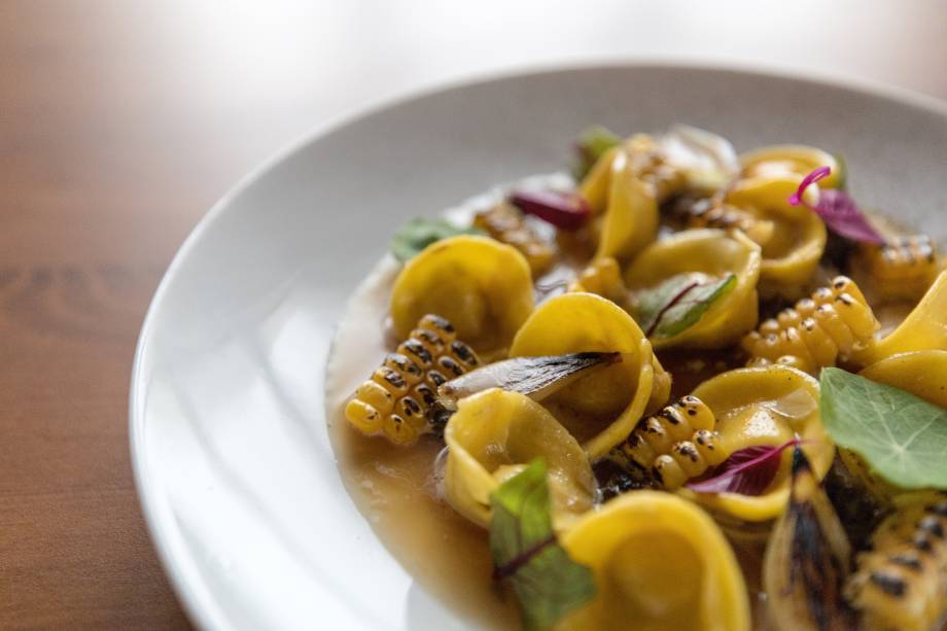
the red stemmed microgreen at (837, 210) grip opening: 0.4 in
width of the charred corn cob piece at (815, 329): 0.7 in
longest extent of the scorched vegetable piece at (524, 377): 1.8 in
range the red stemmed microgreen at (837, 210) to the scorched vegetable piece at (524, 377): 4.4 in
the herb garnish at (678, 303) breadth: 0.5 in
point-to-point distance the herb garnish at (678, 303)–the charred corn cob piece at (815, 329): 1.4 in
